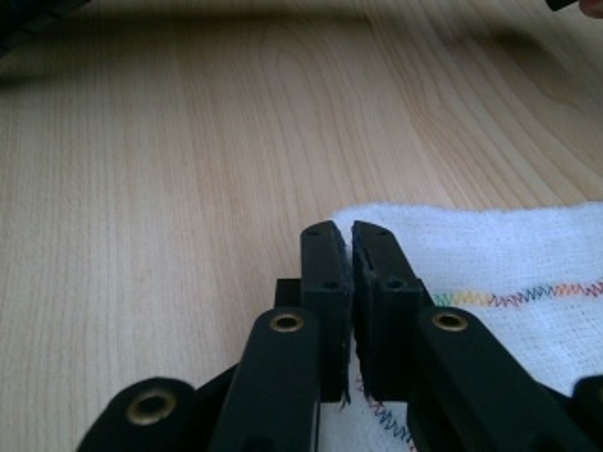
Between the spot at pixel [29, 326] and the spot at pixel [570, 245], what's closest to the camera? Answer in a sentence.
=> Comparing how far the spot at pixel [29, 326] and the spot at pixel [570, 245] are from the camera, the nearer is the spot at pixel [29, 326].
Please tell me the depth of the spot at pixel [80, 356] as seen from the camera. Roughly is fine. Answer in a sentence.
=> The distance from the camera to the spot at pixel [80, 356] is 116 mm.
camera distance: the spot at pixel [585, 257] less than the spot at pixel [430, 49]? (Y/N)
=> Y
Find the real distance, not the image one, between the spot at pixel [570, 245] and the spot at pixel [29, 326]. Roughly is fine. Answer in a sentence.
=> The direct distance between the spot at pixel [570, 245] and the spot at pixel [29, 326] works out to 181 mm.
